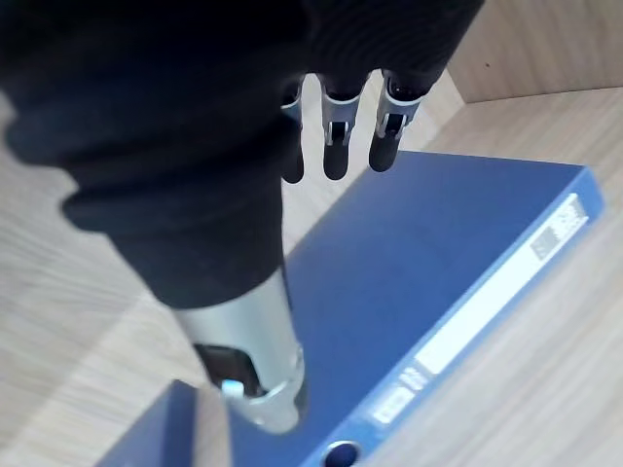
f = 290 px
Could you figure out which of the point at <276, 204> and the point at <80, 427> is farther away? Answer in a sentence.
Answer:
The point at <80, 427> is more distant.
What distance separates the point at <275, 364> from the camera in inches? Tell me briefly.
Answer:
Maybe 4.5 inches.
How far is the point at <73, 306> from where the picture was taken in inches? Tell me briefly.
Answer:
13.1 inches.
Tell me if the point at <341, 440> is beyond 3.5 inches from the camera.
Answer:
Yep
